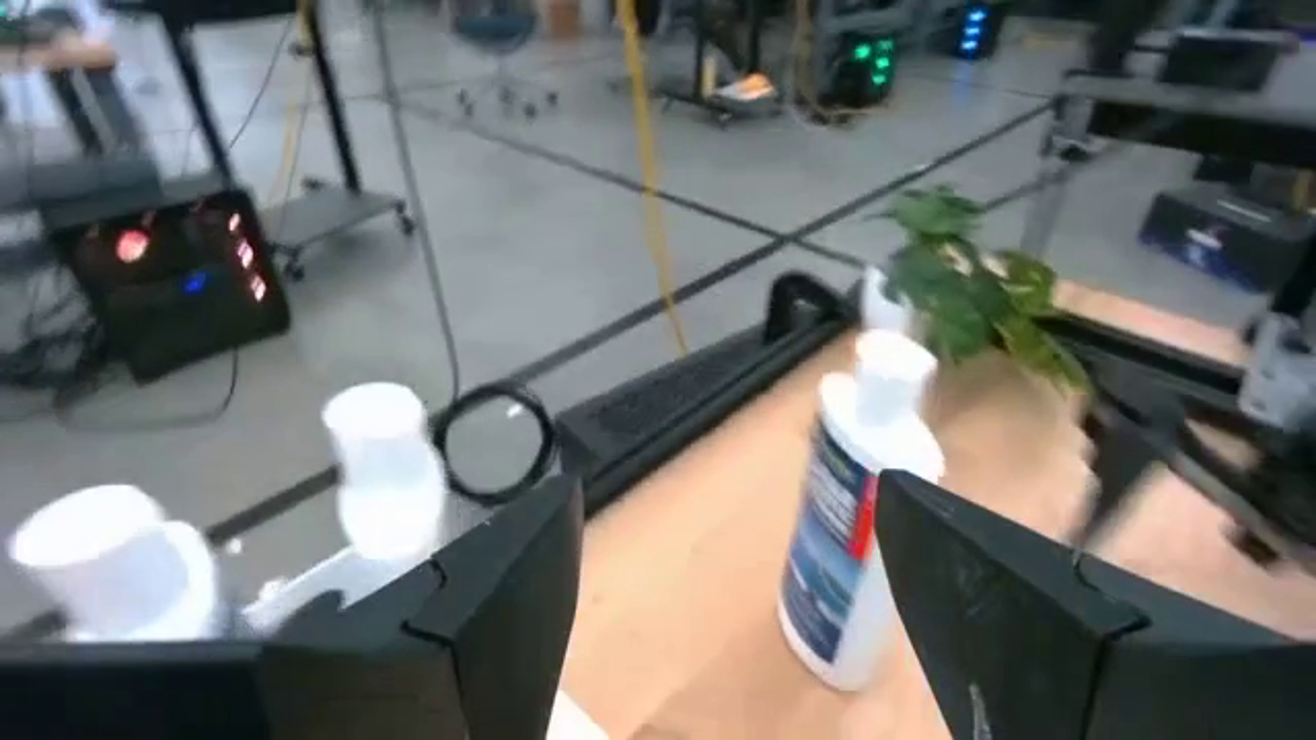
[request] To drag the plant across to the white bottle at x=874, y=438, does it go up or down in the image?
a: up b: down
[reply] b
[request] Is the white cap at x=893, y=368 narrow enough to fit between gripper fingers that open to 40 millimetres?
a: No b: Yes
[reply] b
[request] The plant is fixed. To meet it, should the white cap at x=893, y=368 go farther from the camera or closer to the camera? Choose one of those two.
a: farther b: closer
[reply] a
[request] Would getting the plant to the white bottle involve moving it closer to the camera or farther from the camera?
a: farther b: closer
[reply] b
